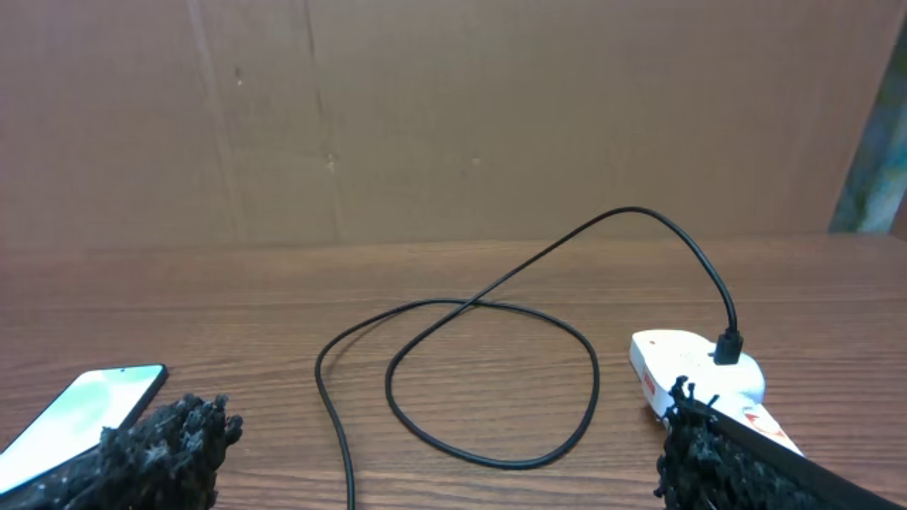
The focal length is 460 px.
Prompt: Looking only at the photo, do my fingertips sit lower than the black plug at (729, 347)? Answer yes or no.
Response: Yes

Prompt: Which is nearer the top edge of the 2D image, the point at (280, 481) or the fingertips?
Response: The fingertips

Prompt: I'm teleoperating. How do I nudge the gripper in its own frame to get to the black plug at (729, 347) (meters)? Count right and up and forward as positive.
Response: (+0.178, -0.105, +0.170)

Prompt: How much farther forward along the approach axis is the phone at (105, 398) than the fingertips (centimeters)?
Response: 22.0

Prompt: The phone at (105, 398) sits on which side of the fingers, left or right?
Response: left

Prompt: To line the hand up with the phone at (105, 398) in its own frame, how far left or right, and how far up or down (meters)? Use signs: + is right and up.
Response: (-0.288, -0.196)

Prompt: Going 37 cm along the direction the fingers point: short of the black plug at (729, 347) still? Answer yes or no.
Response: No

